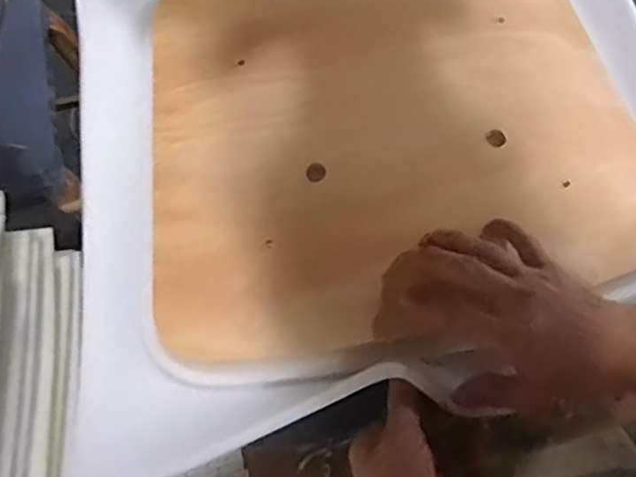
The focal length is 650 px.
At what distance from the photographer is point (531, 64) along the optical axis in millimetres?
617

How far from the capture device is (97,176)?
23.75 inches

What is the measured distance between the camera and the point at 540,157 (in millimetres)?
574

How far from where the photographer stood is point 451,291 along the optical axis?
1.634 ft

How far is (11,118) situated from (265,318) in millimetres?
833

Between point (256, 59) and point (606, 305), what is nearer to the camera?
point (606, 305)

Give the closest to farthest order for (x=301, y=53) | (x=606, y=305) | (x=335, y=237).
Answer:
(x=606, y=305) < (x=335, y=237) < (x=301, y=53)

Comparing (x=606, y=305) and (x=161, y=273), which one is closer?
(x=606, y=305)

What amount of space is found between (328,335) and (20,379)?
0.575m

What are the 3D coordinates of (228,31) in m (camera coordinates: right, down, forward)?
(-0.089, -0.210, 0.642)

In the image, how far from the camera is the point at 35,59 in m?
1.213

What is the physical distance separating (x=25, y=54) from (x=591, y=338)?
3.671 feet

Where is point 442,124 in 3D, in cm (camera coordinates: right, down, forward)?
(11.6, -10.7, 58.5)

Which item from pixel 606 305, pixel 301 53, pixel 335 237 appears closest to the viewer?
pixel 606 305

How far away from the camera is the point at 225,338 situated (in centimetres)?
53.7

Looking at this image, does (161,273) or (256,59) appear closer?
(161,273)

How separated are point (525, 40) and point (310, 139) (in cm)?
24.9

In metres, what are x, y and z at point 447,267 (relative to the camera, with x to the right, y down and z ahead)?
(0.103, 0.021, 0.508)

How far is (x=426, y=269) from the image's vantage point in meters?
0.521

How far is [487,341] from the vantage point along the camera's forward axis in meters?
0.476

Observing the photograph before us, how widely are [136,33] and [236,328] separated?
33.8 centimetres

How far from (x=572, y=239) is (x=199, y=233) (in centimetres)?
32.0

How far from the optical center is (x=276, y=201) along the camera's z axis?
0.573 m
